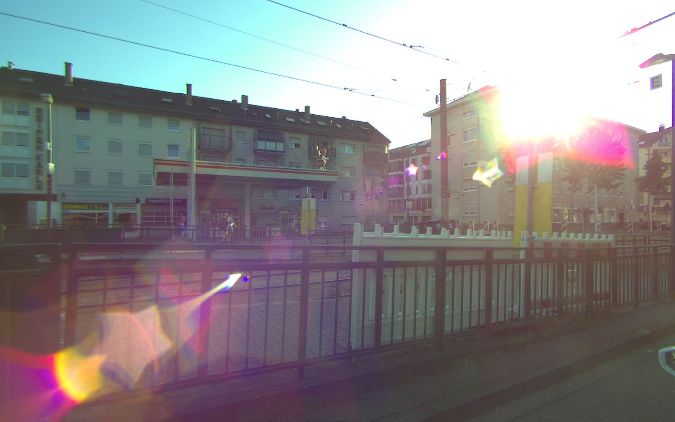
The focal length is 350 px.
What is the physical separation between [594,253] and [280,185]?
34017mm

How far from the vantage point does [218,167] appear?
23642 millimetres

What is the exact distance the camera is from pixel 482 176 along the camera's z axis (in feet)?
123

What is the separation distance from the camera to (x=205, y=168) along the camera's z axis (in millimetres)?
23281

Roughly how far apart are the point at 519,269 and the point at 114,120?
3785 cm

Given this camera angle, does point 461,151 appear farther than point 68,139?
Yes

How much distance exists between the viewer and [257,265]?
10.0m

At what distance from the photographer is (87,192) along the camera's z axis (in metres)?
31.4

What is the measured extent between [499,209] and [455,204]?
217 inches

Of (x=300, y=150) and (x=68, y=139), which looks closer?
(x=68, y=139)

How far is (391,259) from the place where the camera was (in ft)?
9.70

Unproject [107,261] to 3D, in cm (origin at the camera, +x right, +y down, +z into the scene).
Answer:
(-612, 122, 910)

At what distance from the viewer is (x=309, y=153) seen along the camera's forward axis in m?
40.8

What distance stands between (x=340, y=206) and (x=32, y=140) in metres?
30.4

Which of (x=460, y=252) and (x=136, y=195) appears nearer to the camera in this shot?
(x=460, y=252)

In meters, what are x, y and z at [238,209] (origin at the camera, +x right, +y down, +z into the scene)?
(-11.09, -0.46, 37.80)

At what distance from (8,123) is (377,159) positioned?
36.5 m

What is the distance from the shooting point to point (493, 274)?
3794 millimetres

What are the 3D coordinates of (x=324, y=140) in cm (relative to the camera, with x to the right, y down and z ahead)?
(-197, -883, 4366)

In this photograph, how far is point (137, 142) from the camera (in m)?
33.4

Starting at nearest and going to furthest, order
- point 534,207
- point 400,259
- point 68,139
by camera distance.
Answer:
point 400,259
point 534,207
point 68,139

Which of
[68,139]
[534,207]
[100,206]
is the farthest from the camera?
[100,206]

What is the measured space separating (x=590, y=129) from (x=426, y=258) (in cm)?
2933
